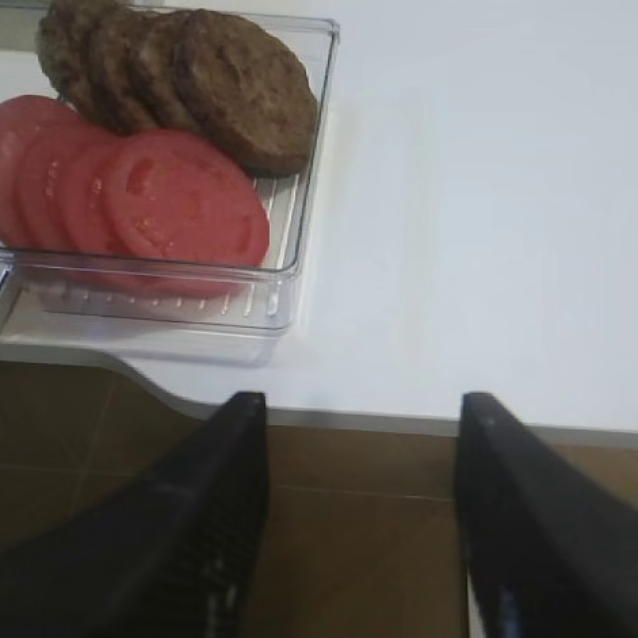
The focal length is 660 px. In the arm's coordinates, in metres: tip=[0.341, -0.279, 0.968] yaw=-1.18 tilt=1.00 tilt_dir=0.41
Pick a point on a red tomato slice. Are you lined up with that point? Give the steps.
Red tomato slice: at (14, 122)
Going straight down, the gripper lands at: (369, 612)
Gap right in the picture ≈ -0.153 m
Gap up in the picture ≈ 0.184 m
Picture right, in the arm's axes = (cos(yaw), sin(yaw)) = (cos(-1.18), sin(-1.18)) = (0.381, -0.925)
Picture up, in the arm's axes = (-sin(yaw), cos(yaw)) = (0.925, 0.381)
Move = gap right · picture right + gap up · picture up = -0.153 · (0.381, -0.925) + 0.184 · (0.925, 0.381) = (0.112, 0.212) m
Target = tip + move = (0.341, -0.279) + (0.112, 0.212) = (0.453, -0.067) m
Distance to move = √(0.112² + 0.212²) = 0.240 m
Lined up (within 0.02 m)? 0.240 ≥ 0.02, so no
